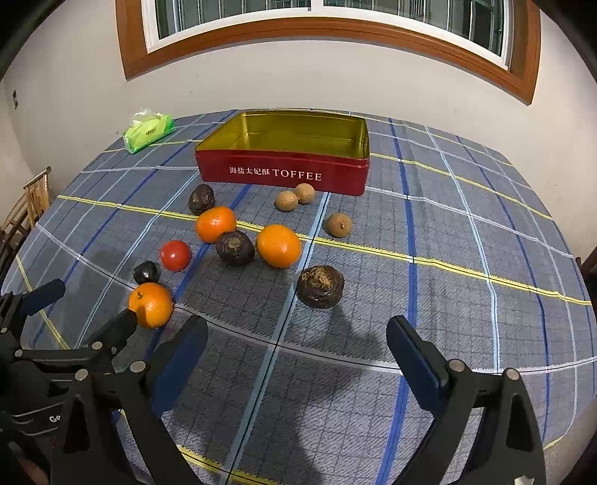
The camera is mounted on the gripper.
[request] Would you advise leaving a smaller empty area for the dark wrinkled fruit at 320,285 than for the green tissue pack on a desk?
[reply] yes
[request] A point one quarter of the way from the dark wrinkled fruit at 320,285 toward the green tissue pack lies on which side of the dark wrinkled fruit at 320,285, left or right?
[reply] left
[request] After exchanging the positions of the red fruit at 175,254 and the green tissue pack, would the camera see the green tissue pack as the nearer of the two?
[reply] yes
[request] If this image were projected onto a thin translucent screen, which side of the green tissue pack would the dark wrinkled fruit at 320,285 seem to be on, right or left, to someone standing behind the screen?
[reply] left
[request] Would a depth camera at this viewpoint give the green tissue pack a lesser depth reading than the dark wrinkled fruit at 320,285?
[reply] no
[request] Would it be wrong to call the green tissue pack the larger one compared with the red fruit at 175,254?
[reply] no
